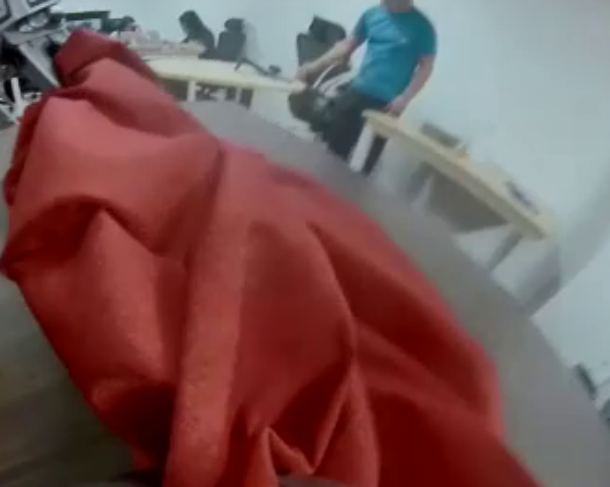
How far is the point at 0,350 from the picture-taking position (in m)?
0.120

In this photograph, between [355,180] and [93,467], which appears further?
[355,180]

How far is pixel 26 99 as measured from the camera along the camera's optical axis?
2363 mm

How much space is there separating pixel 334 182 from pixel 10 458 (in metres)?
0.567

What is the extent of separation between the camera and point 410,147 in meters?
1.406

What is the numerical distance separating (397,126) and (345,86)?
821 millimetres

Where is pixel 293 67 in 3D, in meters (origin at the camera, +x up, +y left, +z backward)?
(1.834, 0.027, -2.897)

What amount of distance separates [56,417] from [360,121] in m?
2.418

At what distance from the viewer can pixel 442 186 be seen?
7.468 feet

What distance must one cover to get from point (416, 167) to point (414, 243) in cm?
217.2

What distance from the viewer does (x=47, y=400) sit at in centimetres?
11.3

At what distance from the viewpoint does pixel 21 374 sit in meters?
0.116

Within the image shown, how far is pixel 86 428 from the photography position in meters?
0.113

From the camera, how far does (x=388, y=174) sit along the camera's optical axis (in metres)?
2.577

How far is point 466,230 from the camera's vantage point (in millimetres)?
2212

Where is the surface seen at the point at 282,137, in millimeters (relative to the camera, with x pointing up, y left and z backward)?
(244, 43, -666)

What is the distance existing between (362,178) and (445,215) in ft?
6.523

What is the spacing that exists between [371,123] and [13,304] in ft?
5.355

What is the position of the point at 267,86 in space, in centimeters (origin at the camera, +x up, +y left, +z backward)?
(79.1, 14.5, -139.1)
